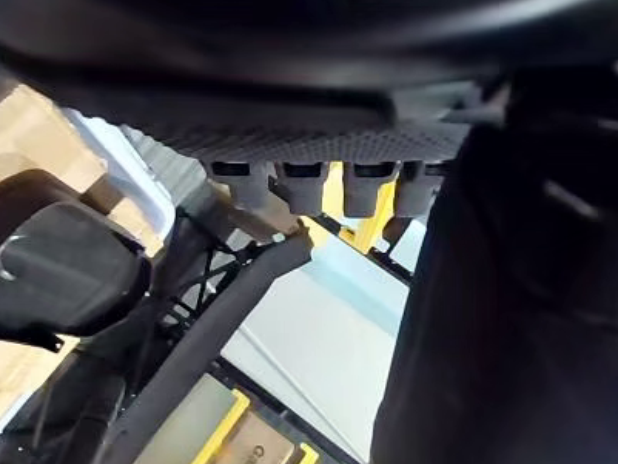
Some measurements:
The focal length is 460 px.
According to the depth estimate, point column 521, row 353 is 4.6 centimetres from the camera.
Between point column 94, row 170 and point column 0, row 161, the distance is 10.2 centimetres.
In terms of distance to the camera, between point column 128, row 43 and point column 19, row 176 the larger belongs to point column 19, row 176.
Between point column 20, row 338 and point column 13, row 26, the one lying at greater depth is point column 20, row 338.
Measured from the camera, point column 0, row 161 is 35.2 centimetres away.
